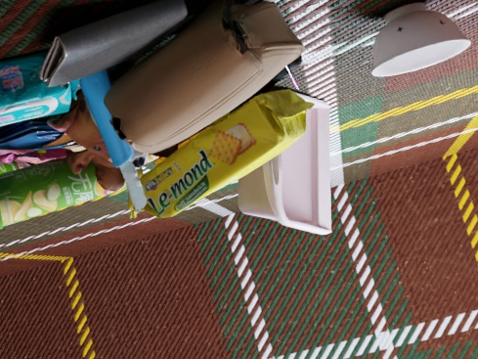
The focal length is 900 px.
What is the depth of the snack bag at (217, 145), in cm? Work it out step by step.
Endpoints: (145, 209), (313, 101)
Real span: about 25.4 cm
Span in pixels = sqrt((313 - 145)^2 + (209 - 101)^2) = 200 px
Distance = focal length * real span / span in pixels = 900 * 25.4 / 200 = 114.3 cm
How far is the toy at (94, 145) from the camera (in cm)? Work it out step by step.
Endpoints: (73, 101), (172, 153)
Real span: about 13.5 cm
Span in pixels = sqrt((172 - 73)^2 + (153 - 101)^2) = 112 px
Distance = focal length * real span / span in pixels = 900 * 13.5 / 112 = 108.5 cm
